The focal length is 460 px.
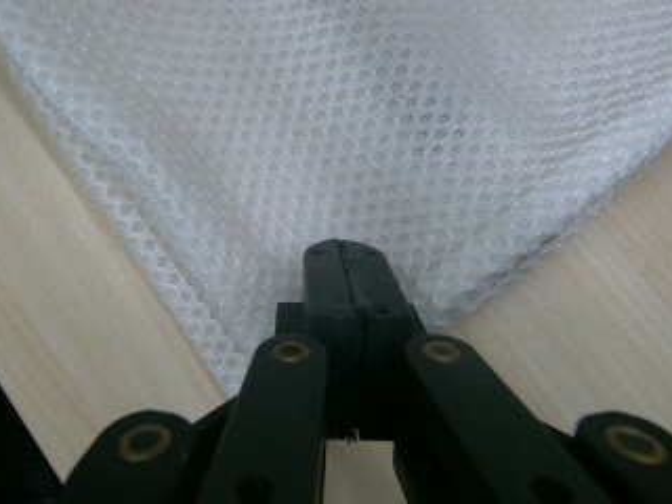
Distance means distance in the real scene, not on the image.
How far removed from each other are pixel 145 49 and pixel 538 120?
0.318 ft

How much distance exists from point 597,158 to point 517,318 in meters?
0.040

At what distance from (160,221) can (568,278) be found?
0.097 m

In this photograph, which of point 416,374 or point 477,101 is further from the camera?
point 477,101

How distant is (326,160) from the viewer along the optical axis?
0.370ft

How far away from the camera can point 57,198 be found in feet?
0.375

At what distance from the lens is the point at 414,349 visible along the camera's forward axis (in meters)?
0.069

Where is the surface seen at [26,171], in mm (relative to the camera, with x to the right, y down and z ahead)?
(-83, -22, 115)

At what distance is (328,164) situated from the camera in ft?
0.355

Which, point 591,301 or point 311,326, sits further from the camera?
point 591,301

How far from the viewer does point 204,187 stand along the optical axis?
0.318 ft

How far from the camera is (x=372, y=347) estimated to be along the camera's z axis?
7.2 centimetres

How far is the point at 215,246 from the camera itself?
0.309ft

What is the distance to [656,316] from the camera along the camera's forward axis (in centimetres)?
11.4

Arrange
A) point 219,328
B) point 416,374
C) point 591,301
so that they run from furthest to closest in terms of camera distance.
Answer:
point 591,301 → point 219,328 → point 416,374

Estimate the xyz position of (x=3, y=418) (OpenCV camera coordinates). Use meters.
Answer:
(-0.103, 0.052, 0.132)
